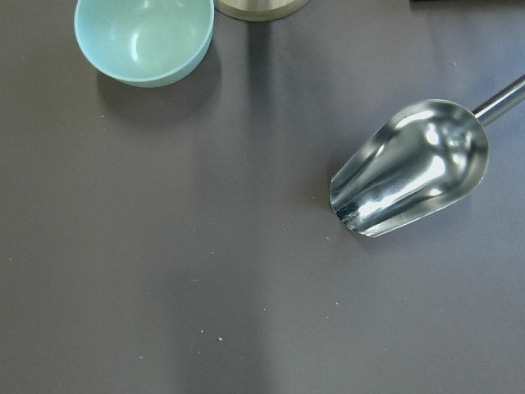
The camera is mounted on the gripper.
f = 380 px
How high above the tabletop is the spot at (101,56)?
3.9 cm

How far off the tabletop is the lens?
38.1 cm

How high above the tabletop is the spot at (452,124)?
3.8 cm

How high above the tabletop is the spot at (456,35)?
0.0 cm

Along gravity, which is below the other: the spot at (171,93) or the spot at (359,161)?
the spot at (171,93)

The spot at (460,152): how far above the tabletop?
3.3 cm

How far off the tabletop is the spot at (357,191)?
1.7 cm

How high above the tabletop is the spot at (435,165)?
2.8 cm

